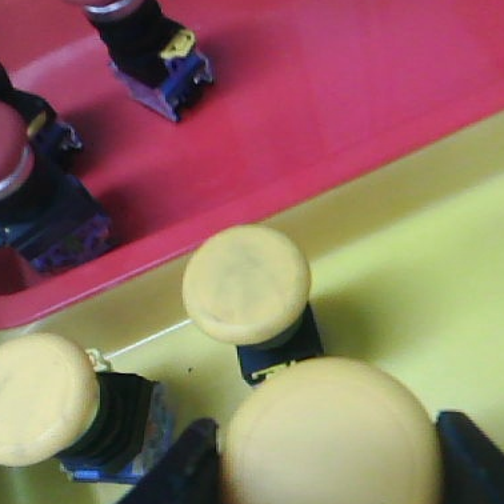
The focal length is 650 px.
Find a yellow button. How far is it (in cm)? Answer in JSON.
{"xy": [32, 392], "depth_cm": 18.5}
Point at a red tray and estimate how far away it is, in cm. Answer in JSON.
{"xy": [344, 76], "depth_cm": 31.0}
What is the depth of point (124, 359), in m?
0.268
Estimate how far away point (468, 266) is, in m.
0.265
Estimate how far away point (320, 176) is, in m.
0.255
